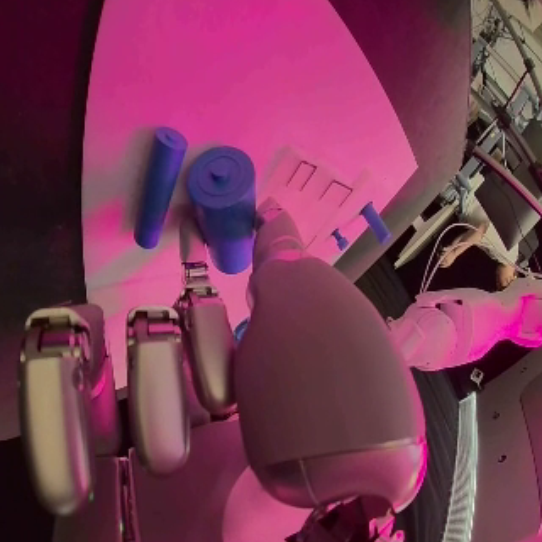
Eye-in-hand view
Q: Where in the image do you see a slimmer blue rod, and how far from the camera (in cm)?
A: (158, 185), 9 centimeters
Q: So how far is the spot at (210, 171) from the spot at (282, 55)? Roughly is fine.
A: 6 centimeters
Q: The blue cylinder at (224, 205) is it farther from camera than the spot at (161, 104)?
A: yes
